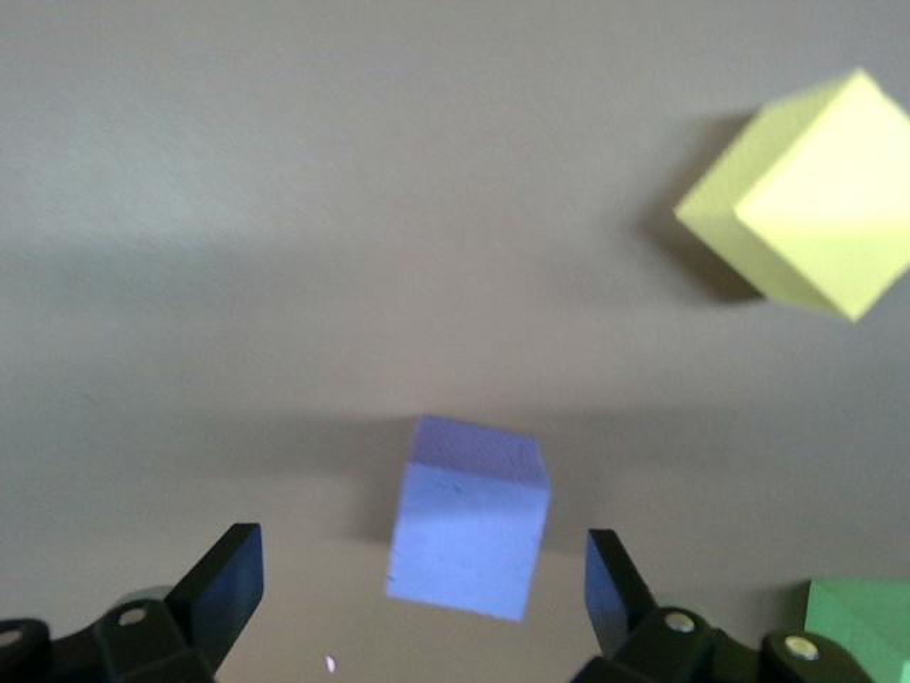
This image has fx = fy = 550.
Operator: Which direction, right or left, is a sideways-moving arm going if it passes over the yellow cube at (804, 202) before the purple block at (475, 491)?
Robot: left
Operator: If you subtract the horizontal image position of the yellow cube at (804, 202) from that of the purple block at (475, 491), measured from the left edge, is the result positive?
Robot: no
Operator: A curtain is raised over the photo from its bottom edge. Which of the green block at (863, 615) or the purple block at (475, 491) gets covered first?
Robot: the green block
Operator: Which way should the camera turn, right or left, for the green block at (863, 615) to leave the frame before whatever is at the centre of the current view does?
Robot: left
